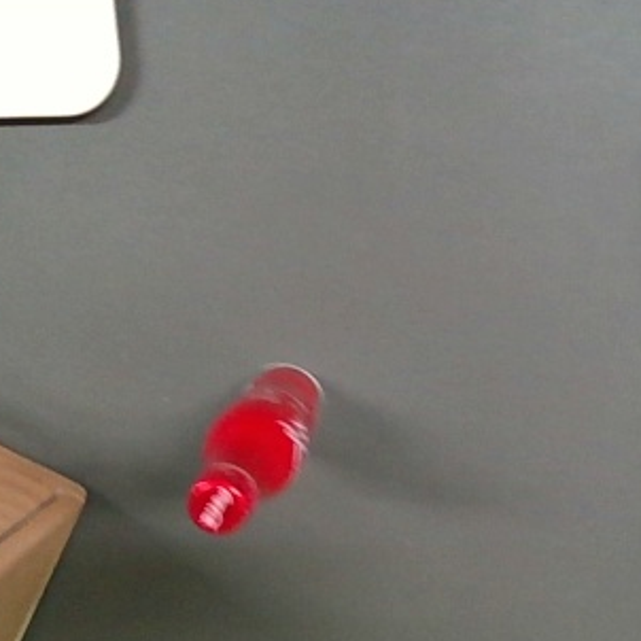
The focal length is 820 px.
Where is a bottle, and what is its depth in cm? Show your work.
Location: (255, 444)
Endpoints: (219, 416), (290, 483)
Apparent size = √((290 − 219)² + (483 − 416)²) = 98 px
True size ≈ 5.2 cm
Distance = focal length × true size ÷ apparent size = 820 × 5.2 ÷ 98 = 43.5 cm
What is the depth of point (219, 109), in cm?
49.7
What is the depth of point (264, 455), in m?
0.416
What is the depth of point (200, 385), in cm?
54.3
